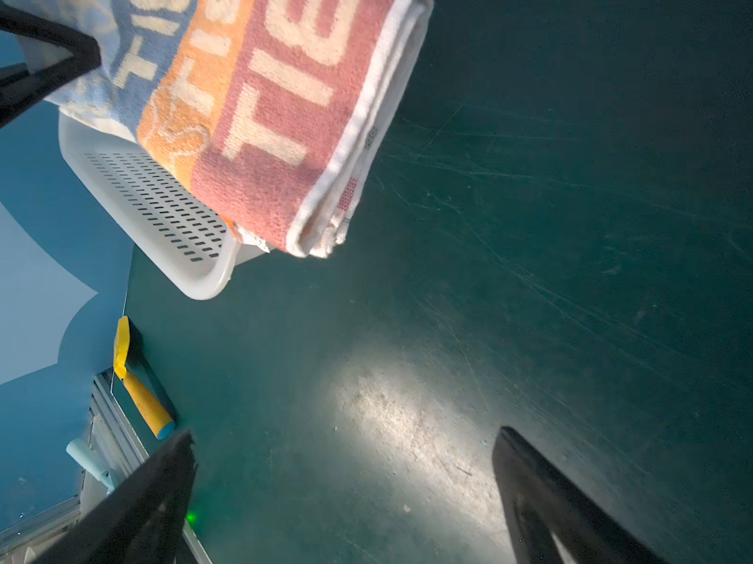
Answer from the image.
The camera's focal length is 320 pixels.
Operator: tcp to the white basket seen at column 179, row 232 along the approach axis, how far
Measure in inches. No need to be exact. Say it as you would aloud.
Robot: seven inches
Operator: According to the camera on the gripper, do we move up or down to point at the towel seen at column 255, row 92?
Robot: up
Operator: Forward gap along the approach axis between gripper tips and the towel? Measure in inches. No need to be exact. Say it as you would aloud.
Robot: five inches
